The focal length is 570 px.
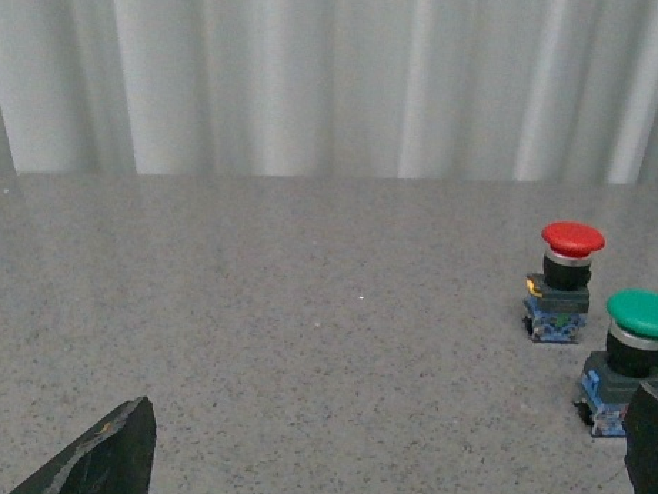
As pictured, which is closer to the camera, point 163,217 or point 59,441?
point 59,441

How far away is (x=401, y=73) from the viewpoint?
0.651m

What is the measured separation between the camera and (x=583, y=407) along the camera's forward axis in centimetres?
32.1

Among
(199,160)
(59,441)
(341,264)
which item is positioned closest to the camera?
(59,441)

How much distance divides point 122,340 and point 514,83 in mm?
516

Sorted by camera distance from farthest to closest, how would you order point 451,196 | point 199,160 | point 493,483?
point 199,160 > point 451,196 > point 493,483

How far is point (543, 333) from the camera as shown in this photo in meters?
0.379

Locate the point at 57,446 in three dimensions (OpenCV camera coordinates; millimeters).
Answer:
(-142, 104, 290)

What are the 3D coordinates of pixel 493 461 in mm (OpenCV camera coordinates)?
(84, 110, 283)

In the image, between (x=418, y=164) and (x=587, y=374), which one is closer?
(x=587, y=374)

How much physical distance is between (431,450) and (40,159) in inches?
24.06

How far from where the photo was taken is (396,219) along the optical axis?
23.07 inches

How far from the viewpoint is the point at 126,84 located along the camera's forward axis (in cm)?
65.6

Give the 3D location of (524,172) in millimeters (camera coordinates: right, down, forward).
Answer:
(235, -89, 693)

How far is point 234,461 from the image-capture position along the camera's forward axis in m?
0.281

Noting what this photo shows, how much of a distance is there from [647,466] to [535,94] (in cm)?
63.0

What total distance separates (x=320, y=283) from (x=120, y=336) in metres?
0.156

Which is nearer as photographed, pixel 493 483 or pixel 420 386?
pixel 493 483

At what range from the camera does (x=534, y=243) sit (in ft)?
1.739

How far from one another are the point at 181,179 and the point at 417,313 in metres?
0.393

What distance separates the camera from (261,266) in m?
0.485

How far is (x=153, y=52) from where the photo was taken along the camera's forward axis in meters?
0.646

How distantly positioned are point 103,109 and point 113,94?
0.090 ft
